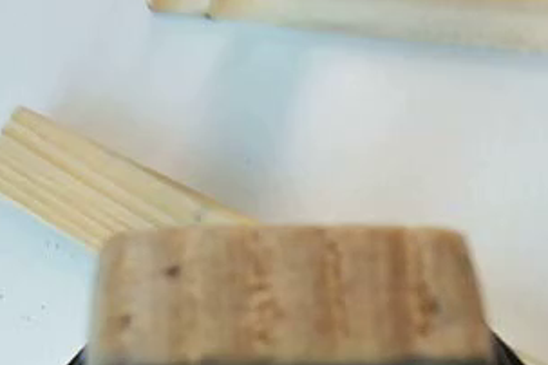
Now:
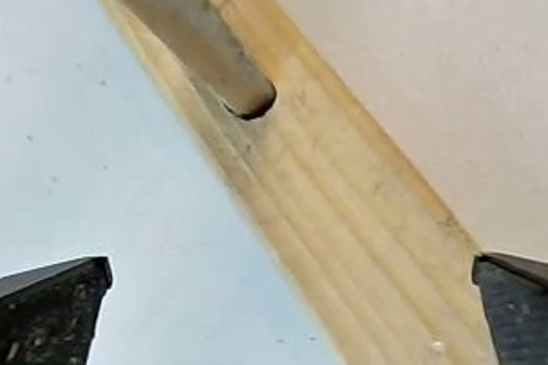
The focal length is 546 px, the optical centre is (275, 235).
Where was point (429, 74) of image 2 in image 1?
hidden
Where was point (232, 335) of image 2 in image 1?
out of view
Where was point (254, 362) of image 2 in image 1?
out of view
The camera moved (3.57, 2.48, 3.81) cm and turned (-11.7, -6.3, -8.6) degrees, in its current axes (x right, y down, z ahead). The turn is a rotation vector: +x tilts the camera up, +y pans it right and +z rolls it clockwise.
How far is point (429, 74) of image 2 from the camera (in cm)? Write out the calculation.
Same point in image 1: hidden, so can't triangulate
Depth by eye ≈ 13.7 cm
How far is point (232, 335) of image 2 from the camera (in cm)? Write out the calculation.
Same point in image 1: out of view, so can't triangulate
Depth by eye ≈ 13.0 cm
